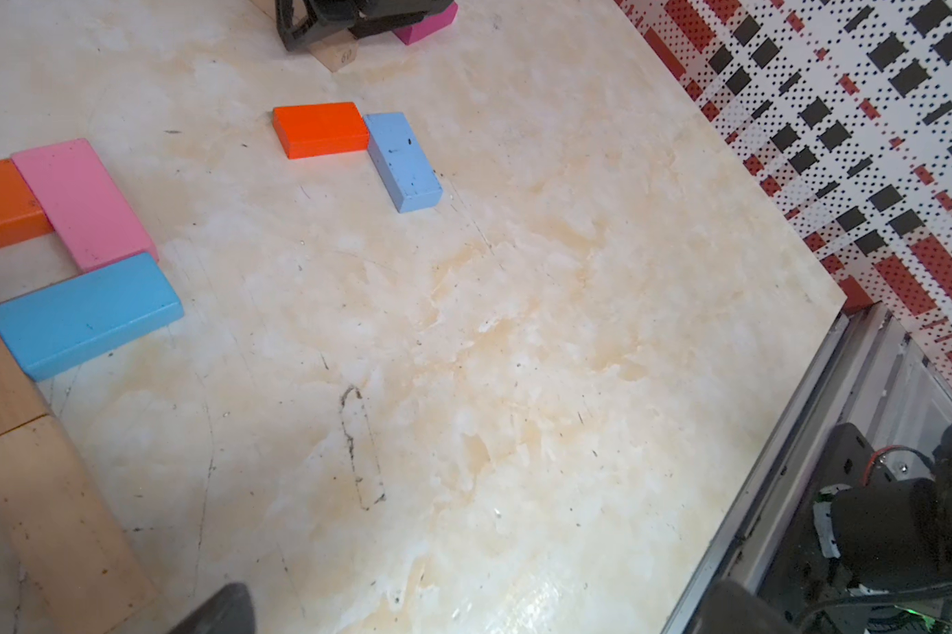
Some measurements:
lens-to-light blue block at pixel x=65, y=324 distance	0.18 m.
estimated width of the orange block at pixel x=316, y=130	0.03 m.
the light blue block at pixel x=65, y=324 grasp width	0.03 m.
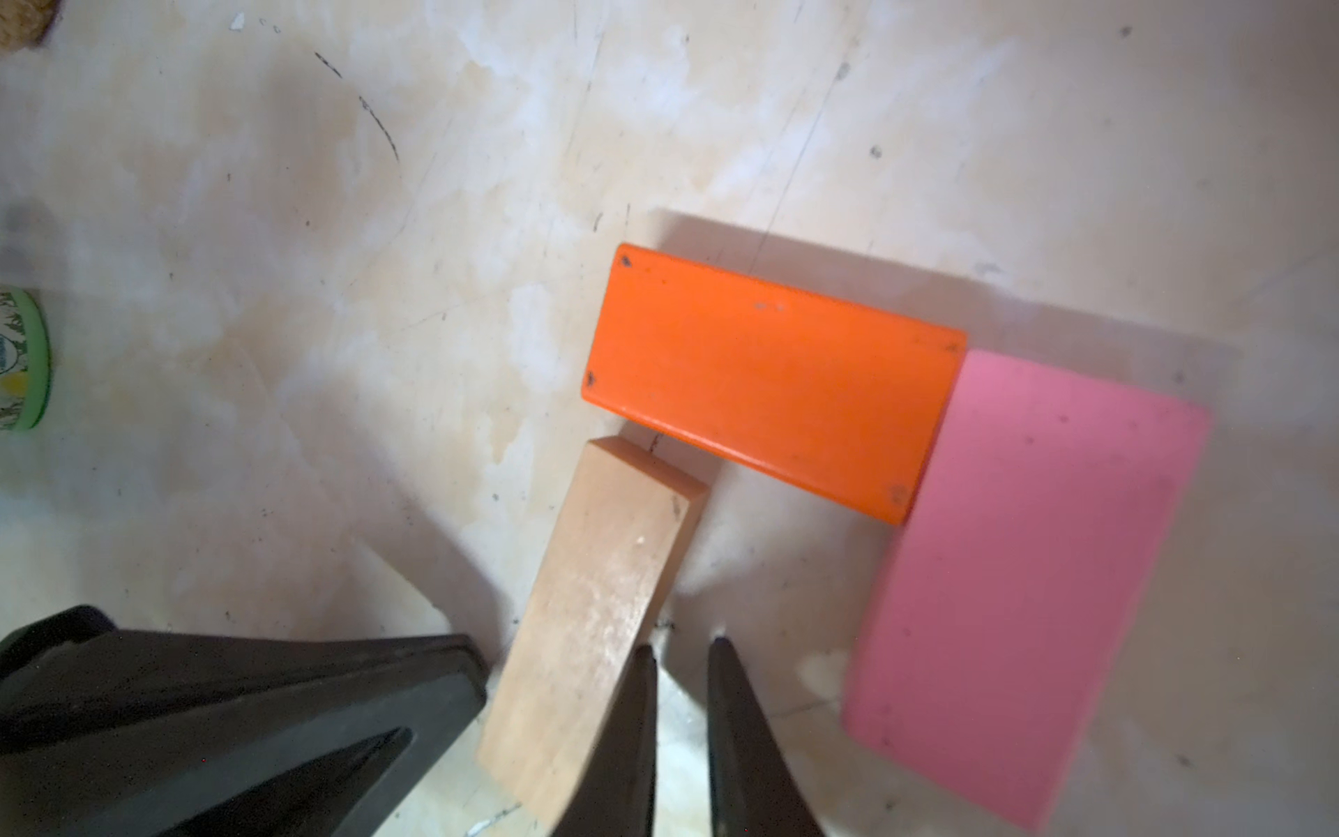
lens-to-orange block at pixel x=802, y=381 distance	0.08 m.
